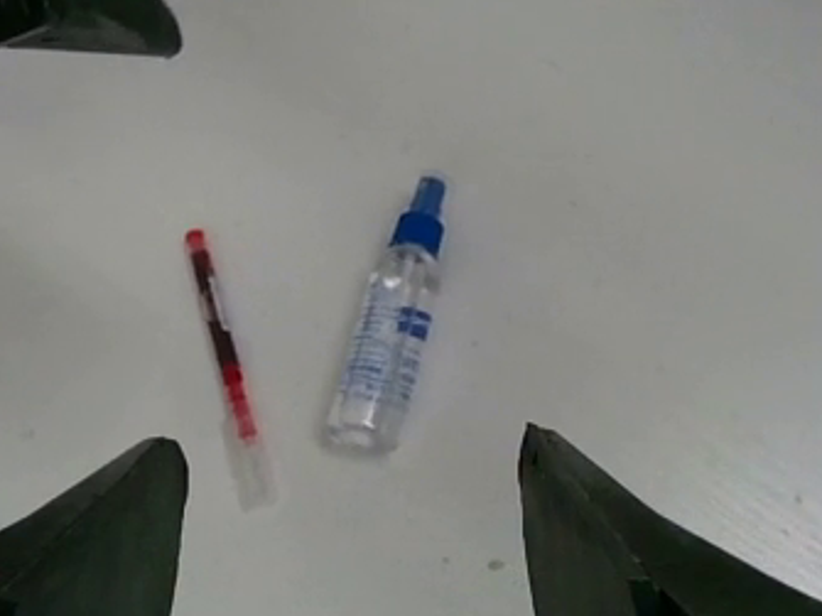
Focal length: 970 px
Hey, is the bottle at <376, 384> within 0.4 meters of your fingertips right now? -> yes
